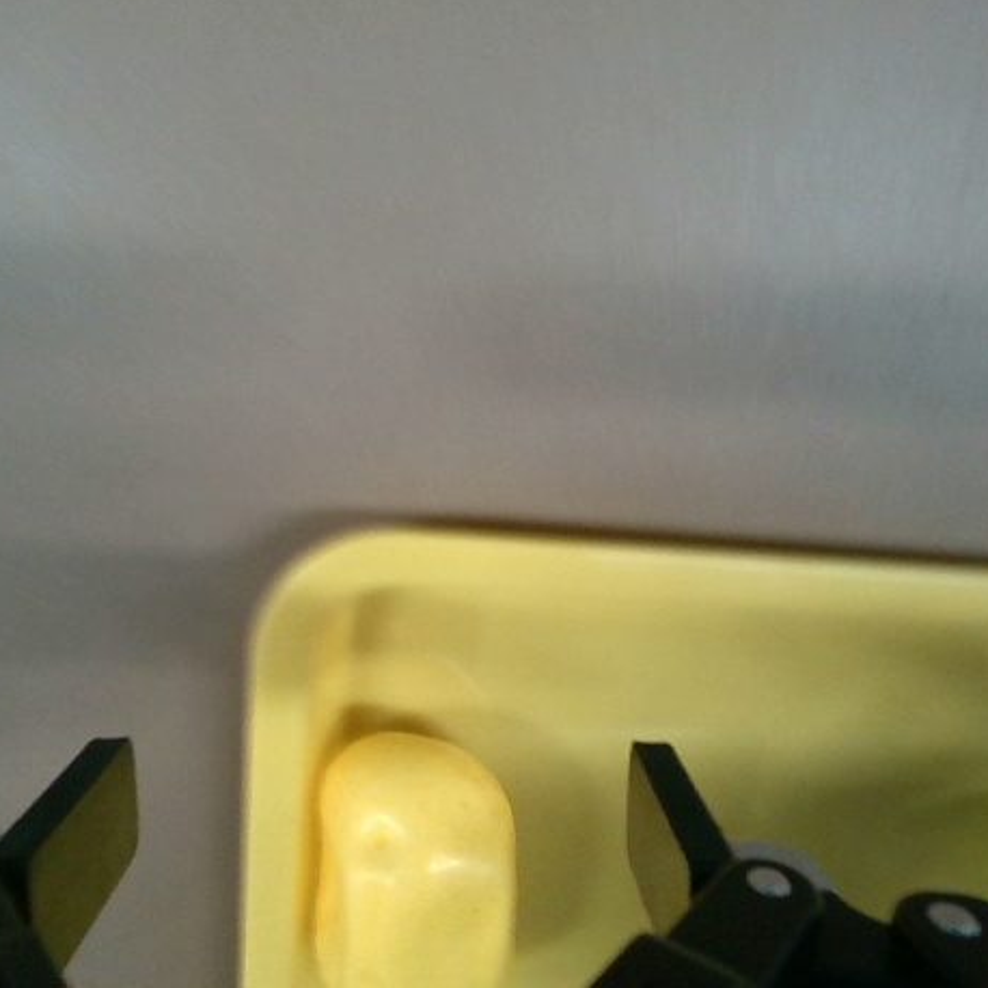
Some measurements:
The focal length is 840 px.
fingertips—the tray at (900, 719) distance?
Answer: 17.5 cm
